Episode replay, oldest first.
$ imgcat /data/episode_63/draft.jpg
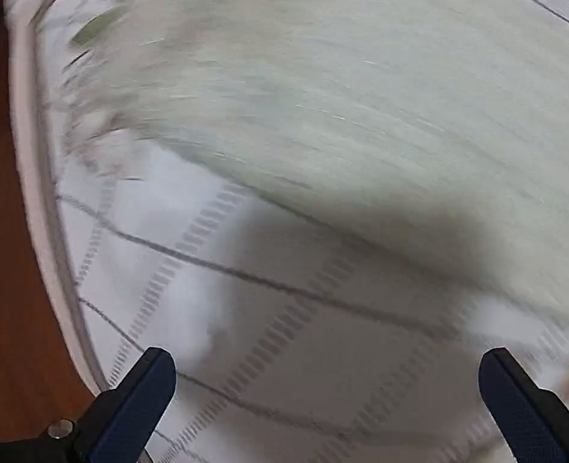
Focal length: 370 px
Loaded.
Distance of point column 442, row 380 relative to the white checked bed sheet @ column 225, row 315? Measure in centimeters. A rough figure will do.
about 9 cm

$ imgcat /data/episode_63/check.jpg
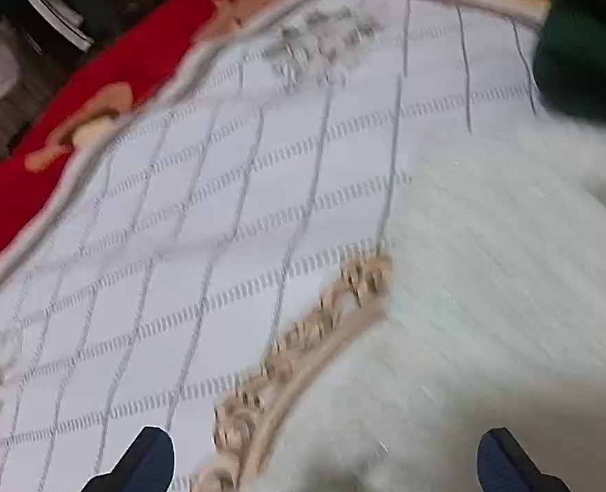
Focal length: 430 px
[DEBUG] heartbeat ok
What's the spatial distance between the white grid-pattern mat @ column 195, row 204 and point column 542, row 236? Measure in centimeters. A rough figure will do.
about 26 cm

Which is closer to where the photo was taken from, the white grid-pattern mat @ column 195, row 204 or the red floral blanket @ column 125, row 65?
the white grid-pattern mat

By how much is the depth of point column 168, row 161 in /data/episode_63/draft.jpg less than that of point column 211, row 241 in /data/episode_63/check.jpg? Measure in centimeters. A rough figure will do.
16 cm

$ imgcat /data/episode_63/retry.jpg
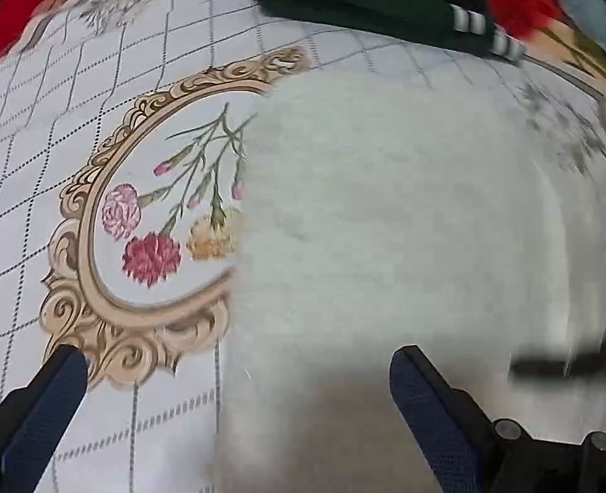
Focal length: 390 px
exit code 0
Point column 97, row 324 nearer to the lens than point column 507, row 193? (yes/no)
yes

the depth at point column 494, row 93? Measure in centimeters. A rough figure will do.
about 37 cm

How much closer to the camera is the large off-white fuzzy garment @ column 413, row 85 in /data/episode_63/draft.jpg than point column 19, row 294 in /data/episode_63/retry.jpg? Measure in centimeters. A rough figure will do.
11 cm

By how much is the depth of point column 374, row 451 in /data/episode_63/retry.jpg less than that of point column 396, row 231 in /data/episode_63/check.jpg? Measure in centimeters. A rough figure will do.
5 cm

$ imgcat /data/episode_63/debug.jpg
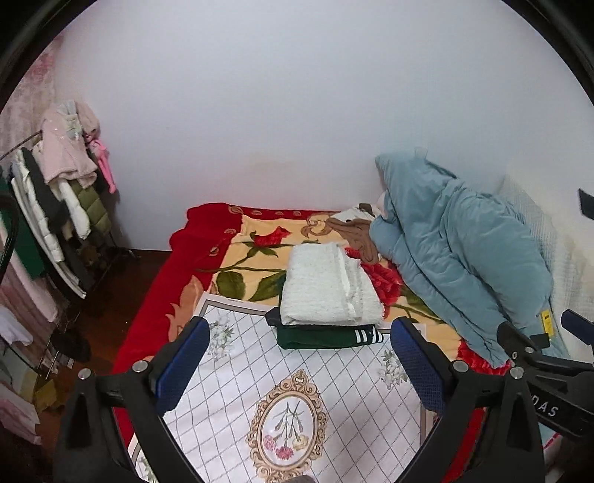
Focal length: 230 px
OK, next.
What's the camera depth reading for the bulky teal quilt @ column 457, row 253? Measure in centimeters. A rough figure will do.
about 69 cm

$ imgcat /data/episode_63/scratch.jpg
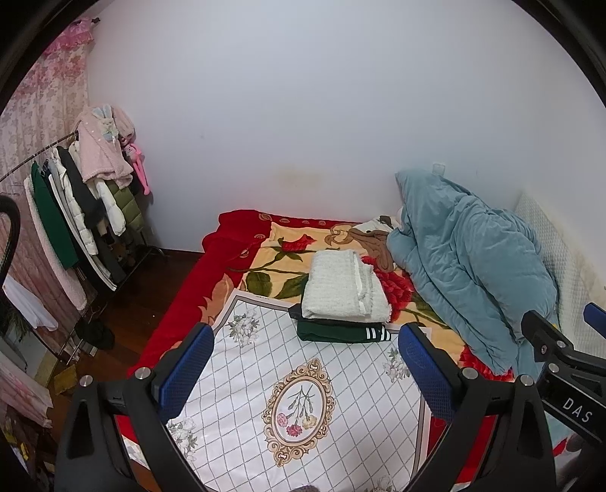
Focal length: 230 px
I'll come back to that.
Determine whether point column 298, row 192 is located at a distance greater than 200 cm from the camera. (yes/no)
no

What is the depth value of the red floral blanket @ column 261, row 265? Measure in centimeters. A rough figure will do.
about 108 cm

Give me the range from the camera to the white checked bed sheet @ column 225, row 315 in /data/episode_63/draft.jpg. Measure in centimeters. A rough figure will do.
about 14 cm

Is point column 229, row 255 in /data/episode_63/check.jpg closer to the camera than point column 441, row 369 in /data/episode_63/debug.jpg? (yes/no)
no

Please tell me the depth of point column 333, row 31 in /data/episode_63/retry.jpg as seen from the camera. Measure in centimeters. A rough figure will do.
about 40 cm

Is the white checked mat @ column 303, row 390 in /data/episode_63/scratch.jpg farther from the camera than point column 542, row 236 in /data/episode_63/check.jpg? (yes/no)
yes

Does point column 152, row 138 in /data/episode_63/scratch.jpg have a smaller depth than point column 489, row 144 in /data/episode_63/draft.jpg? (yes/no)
no

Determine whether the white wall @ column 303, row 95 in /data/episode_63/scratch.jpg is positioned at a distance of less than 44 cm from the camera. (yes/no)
no

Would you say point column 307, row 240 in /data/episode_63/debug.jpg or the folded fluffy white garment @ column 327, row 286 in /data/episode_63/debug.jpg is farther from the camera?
point column 307, row 240 in /data/episode_63/debug.jpg

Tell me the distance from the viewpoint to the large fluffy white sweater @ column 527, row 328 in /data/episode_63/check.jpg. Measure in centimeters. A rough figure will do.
about 21 cm

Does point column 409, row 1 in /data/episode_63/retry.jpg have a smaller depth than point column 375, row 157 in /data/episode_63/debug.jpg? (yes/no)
yes

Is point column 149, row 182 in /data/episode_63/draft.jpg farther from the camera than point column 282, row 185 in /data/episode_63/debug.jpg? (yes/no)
no

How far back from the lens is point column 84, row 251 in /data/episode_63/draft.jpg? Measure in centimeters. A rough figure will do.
about 16 cm

